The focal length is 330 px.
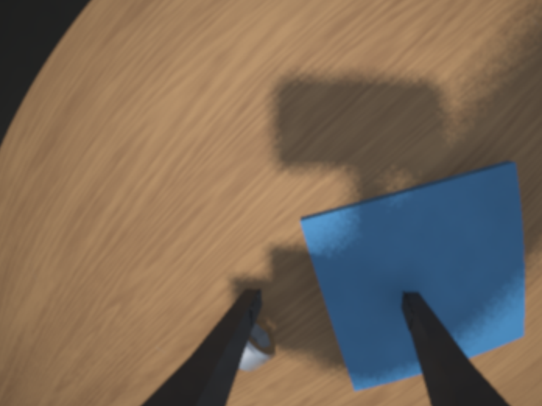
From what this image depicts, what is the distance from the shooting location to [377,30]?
0.122 meters

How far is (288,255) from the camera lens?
0.150 meters

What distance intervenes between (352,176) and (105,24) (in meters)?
0.145

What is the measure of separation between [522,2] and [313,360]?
0.215 meters

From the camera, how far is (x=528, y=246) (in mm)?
132

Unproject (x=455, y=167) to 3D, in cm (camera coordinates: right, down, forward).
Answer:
(8.1, -1.6, 13.0)

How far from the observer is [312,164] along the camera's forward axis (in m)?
0.139

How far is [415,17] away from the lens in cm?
11.8

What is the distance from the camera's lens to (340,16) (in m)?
0.123

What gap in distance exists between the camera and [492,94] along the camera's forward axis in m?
0.120

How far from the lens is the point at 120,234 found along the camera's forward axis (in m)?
0.161

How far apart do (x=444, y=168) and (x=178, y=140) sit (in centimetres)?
12.0

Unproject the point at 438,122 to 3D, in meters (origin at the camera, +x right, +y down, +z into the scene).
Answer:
(0.071, -0.036, 0.127)
